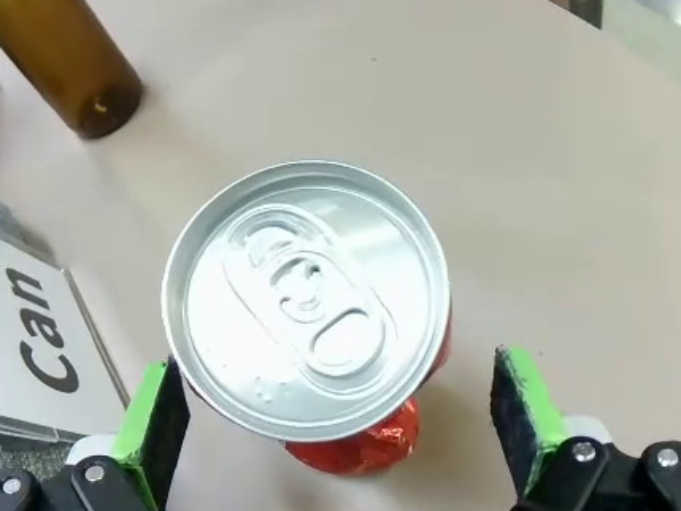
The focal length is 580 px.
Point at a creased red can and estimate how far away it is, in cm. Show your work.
Pixel: (308, 295)
Endpoints: (262, 433), (358, 169)
Size in the image = √((358 - 262)² + (433 - 169)²) = 281 px
Physical size ≈ 5.3 cm
Depth = focal length · physical size / size in the image = 580 · 5.3 / 281 = 10.9 cm
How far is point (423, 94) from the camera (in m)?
0.278
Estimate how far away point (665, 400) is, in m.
0.172
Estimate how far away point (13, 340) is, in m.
0.191
